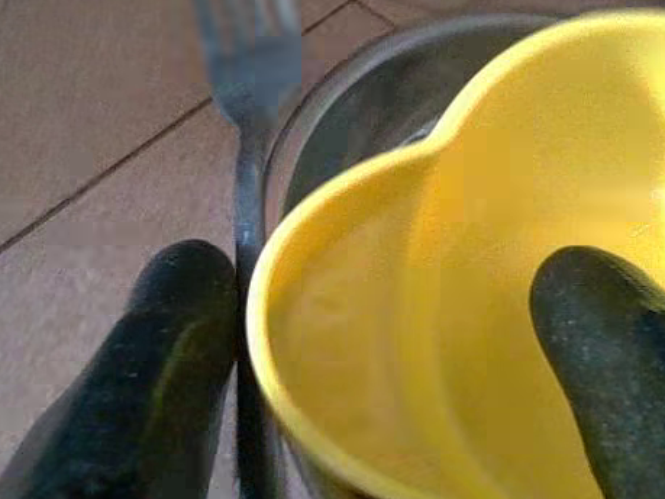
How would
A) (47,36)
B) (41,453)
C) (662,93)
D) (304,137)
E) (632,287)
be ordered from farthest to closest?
(47,36) > (304,137) > (662,93) > (632,287) > (41,453)

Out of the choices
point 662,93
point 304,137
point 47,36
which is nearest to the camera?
point 662,93

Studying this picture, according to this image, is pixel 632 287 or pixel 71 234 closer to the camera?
pixel 632 287

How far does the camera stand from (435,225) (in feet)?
0.364

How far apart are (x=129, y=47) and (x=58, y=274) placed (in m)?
0.076

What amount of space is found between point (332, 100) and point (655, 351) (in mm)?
109

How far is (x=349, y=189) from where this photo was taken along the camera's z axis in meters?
0.095

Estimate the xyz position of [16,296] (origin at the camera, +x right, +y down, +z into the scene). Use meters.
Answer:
(-0.072, 0.011, 0.133)

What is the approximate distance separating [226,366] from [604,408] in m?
0.052

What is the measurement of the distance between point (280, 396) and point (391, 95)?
0.105 m

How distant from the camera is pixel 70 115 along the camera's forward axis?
16.0cm

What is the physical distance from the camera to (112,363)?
6.8cm

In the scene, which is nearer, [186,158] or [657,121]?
[657,121]

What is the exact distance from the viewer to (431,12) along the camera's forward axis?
0.199 metres

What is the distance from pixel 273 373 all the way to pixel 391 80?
106 mm

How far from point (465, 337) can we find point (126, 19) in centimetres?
14.1

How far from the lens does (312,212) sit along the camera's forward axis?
0.094 meters

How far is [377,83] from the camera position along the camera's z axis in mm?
161

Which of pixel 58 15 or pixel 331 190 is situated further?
pixel 58 15

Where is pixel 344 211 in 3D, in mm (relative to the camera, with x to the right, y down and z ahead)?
(2, -6, 97)

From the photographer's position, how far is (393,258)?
107 millimetres

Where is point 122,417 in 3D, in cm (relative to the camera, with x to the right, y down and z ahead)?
(-2.2, 1.8, 6.2)

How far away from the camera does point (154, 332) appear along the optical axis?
73 mm
